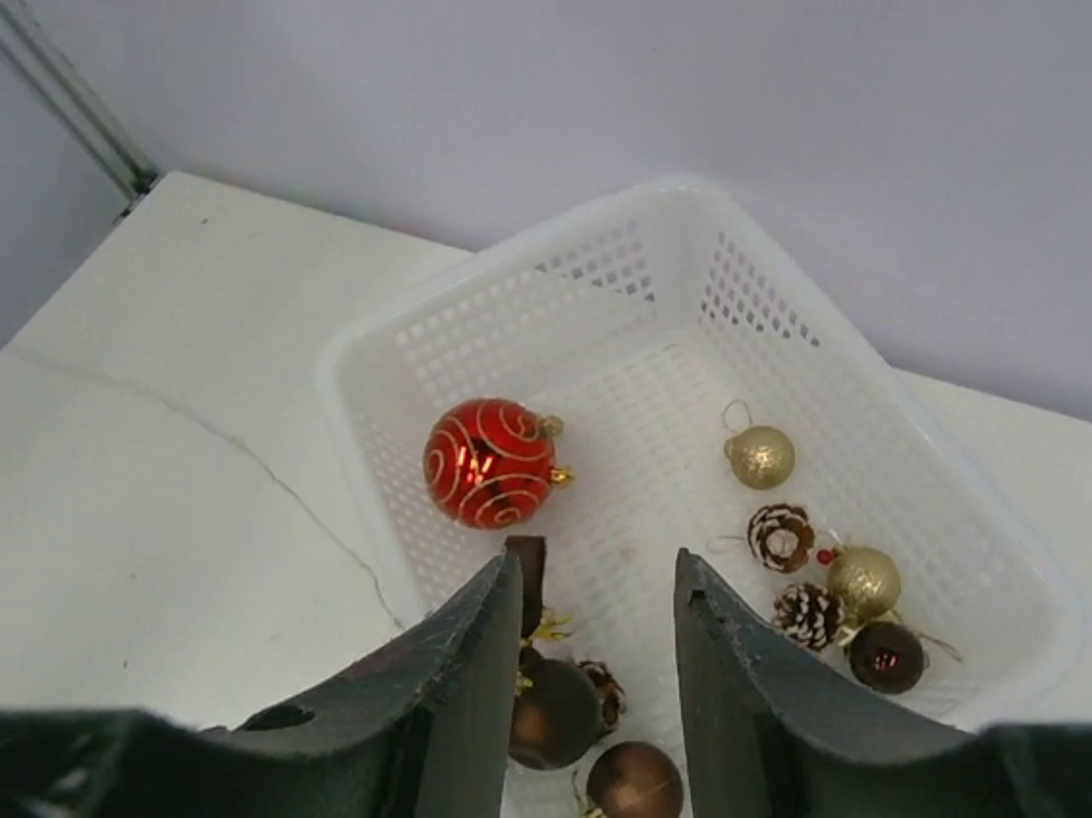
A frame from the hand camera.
To get the gold ball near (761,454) sliding away from the brown bauble near (554,722), which side of it do I hit, right or left, camera view?
left

If the gold ball were pushed toward the left edge of the photo, would it get horizontally farther from the brown bauble near (554,722)?
no

